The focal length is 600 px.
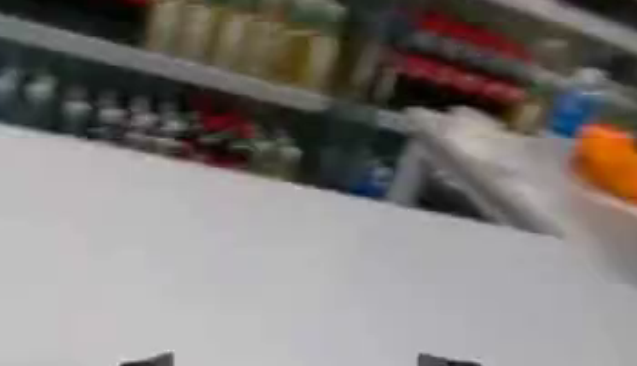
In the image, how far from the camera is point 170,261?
17.62 inches

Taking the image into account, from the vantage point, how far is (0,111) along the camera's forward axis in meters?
1.21

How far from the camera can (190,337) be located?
0.38 meters

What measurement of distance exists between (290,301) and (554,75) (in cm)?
145.0

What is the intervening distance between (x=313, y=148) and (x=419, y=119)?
29.1 cm

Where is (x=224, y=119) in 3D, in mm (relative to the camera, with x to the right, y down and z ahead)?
(-226, -150, 1426)

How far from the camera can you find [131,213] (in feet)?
1.61

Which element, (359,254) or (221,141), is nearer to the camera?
(359,254)

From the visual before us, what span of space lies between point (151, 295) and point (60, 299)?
6.2 cm

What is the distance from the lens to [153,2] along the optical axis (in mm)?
1245

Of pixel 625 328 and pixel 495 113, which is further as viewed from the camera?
pixel 495 113

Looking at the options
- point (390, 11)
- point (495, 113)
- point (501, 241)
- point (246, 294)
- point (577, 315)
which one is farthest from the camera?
point (495, 113)

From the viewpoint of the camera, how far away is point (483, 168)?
1.09 m

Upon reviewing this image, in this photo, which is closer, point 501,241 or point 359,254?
point 359,254

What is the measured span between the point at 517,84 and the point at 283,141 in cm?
63.9

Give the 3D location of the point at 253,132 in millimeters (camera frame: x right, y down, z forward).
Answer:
(-164, -125, 1496)

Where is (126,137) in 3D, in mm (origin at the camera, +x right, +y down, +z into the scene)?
(-434, -102, 1326)

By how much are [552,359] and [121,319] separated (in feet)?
1.19

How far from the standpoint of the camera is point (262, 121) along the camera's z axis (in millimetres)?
1584

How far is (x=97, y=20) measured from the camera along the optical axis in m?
1.24

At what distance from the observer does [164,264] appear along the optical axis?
0.44 m

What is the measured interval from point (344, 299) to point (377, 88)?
0.93 meters

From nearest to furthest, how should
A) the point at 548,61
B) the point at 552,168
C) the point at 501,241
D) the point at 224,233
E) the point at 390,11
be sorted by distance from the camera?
the point at 224,233, the point at 501,241, the point at 552,168, the point at 390,11, the point at 548,61
